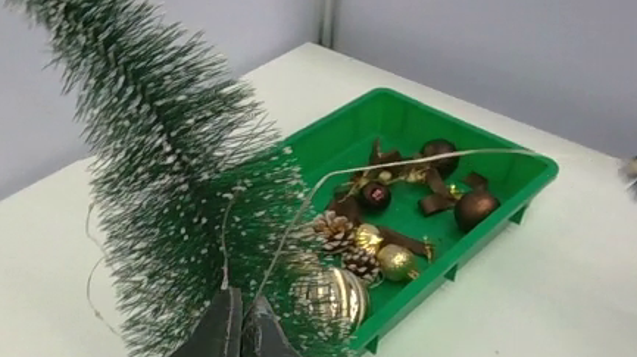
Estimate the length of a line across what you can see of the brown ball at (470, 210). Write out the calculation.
Physical size ≈ 4.4 cm
Edge pixels: (458, 223), (488, 193)
Size in pixels = sqrt((488 - 458)^2 + (223 - 193)^2) = 42 px
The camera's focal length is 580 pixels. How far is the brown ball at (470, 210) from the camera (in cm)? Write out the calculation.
Depth = focal length * physical size / size in pixels = 580 * 4.4 / 42 = 60.8 cm
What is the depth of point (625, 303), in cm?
55.0
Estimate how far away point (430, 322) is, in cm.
54.2
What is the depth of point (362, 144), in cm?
75.0
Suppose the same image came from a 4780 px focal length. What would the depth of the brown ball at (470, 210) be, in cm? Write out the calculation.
Depth = focal length * physical size / size in pixels = 4780 * 4.4 / 42 = 500.8 cm
